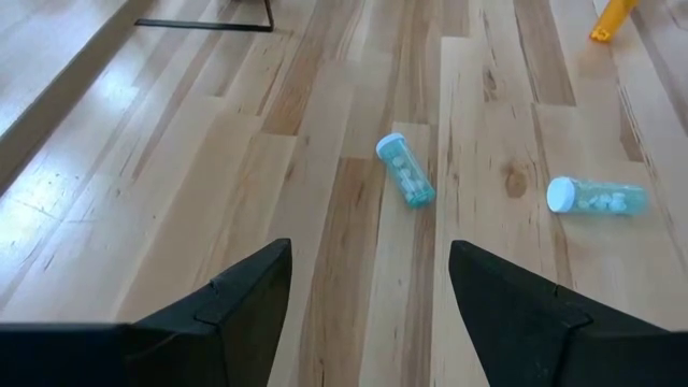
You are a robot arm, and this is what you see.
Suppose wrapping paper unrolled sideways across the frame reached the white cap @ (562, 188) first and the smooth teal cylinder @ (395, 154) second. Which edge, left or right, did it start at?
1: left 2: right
2
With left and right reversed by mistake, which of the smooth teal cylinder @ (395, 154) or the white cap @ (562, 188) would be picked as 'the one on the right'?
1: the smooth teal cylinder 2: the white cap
1
